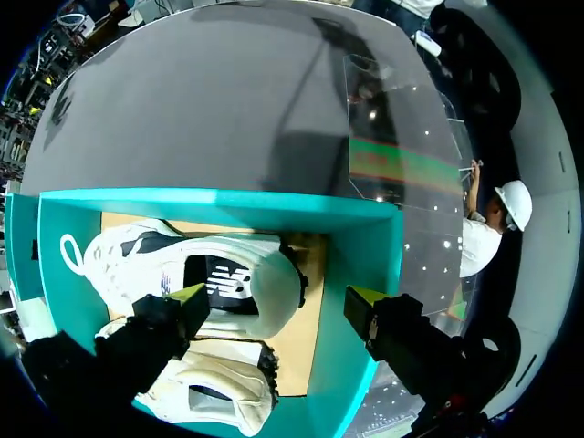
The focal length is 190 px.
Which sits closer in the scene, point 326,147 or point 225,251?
point 225,251

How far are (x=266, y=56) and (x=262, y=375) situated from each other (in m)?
0.47

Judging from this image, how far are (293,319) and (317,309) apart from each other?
0.03 metres

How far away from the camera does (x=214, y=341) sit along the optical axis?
7.82 inches

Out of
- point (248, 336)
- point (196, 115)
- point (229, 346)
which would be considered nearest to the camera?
point (248, 336)

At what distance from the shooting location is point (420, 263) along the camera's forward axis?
9.43 inches

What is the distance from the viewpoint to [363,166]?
0.24 m

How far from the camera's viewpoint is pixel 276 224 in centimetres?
15.6

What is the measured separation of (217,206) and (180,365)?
193 mm

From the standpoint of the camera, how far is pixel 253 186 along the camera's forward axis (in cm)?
23.4

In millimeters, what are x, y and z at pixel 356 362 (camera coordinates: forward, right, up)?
(108, 53, -109)

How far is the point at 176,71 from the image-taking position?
9.46 inches

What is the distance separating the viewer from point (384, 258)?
0.331ft

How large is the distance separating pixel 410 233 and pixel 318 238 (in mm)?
145

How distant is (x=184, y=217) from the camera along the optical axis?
168mm

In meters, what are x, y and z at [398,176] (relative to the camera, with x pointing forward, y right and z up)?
(0.246, 0.166, 0.062)

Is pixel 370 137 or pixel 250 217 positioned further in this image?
pixel 370 137

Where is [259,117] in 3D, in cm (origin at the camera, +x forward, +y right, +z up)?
(24.0, -3.6, 14.0)

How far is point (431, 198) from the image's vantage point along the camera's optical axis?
0.810ft

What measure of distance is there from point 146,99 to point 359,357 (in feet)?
1.52

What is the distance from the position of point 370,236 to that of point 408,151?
0.22 metres

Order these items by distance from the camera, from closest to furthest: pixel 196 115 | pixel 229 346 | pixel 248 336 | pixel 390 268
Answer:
1. pixel 390 268
2. pixel 248 336
3. pixel 229 346
4. pixel 196 115

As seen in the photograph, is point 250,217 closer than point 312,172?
Yes
